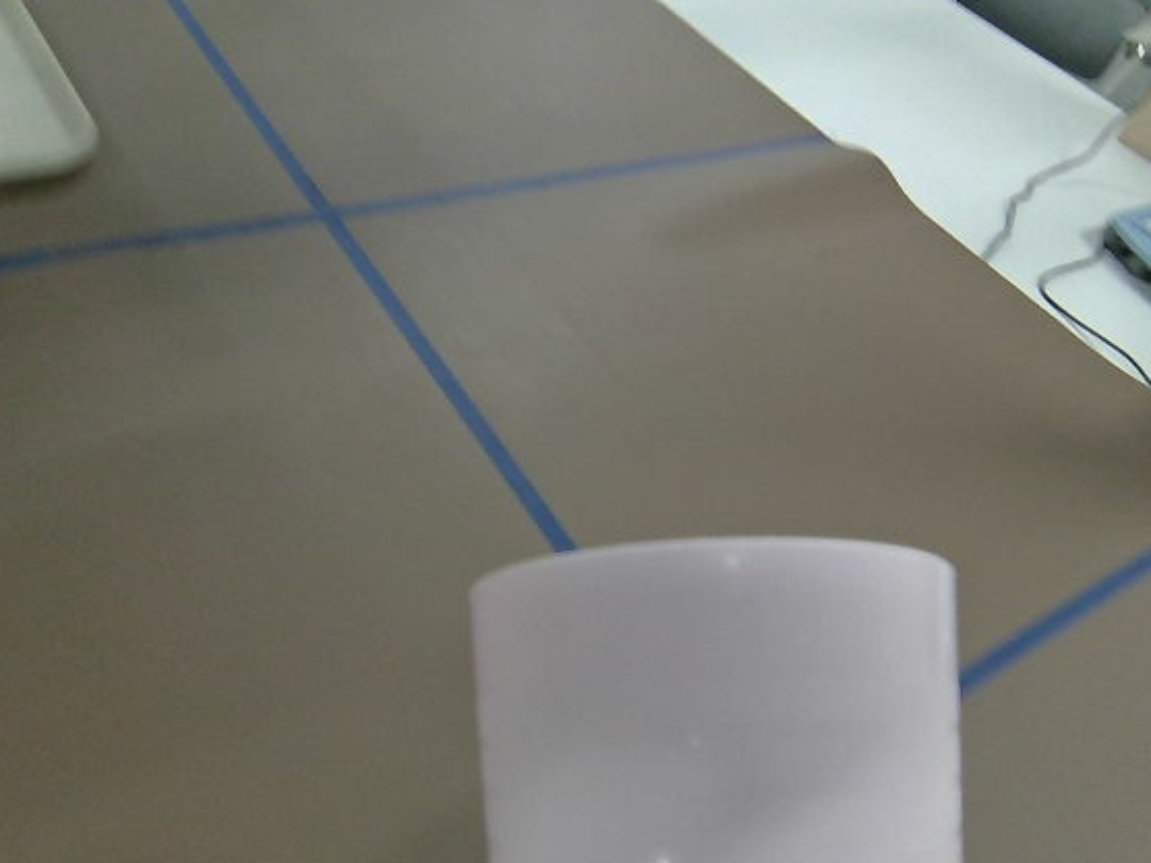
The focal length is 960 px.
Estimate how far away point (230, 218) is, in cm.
50.7
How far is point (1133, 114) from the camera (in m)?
1.117
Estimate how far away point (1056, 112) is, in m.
1.161
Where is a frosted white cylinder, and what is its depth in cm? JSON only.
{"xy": [717, 717], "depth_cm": 11.0}
